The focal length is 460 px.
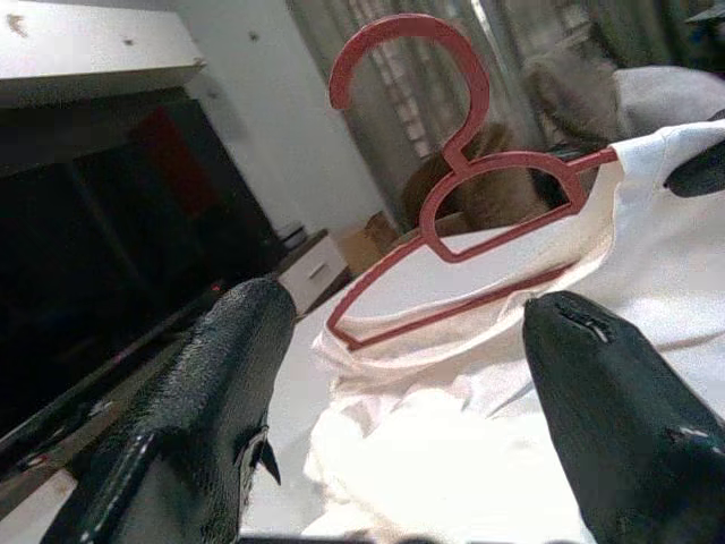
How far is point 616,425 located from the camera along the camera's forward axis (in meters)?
0.068

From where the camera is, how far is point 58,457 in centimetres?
108.1

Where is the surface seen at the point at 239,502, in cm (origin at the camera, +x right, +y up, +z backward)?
(-2.1, -3.8, -7.5)

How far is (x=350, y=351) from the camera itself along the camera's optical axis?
0.311 m

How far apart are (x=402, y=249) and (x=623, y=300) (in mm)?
131

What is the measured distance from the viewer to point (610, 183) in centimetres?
22.8

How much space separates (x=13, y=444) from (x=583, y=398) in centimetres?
148.8

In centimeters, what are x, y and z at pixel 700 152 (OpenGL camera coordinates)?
(14.9, 5.4, -20.3)

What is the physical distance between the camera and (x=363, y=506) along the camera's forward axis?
0.271m

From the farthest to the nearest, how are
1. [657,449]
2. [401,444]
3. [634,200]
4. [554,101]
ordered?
1. [554,101]
2. [401,444]
3. [634,200]
4. [657,449]

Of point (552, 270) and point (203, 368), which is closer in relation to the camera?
point (203, 368)

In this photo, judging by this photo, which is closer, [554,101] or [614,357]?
[614,357]

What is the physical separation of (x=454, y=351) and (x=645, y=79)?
930 mm

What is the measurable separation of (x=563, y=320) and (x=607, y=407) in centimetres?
1.8

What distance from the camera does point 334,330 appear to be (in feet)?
1.020

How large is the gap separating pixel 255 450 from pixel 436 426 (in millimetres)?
232

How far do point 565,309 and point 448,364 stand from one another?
222 millimetres

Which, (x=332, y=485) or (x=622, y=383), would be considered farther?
(x=332, y=485)

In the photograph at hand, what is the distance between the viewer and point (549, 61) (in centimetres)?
85.5

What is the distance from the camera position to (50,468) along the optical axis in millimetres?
1058

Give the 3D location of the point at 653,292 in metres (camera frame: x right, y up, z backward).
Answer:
(0.163, -0.012, -0.259)

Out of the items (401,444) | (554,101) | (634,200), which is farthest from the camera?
(554,101)

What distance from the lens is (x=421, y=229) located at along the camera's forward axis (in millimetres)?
244
